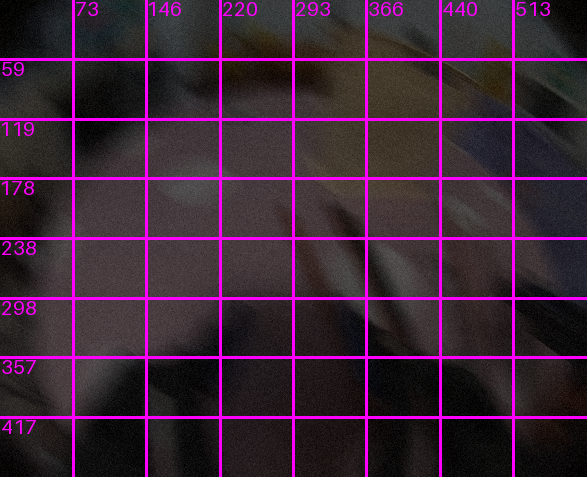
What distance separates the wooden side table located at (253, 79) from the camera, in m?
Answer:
0.578
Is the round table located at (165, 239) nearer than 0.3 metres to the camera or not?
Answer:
Yes
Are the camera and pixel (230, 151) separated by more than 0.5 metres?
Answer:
No
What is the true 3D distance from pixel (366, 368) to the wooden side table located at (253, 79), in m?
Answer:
0.793
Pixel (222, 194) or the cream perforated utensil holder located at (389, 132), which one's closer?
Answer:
cream perforated utensil holder located at (389, 132)
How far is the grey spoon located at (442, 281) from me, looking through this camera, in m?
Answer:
0.158
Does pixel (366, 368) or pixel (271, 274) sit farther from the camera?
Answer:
pixel (271, 274)
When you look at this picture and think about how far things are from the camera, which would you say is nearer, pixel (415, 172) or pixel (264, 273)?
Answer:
pixel (264, 273)
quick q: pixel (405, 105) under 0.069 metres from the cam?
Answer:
No
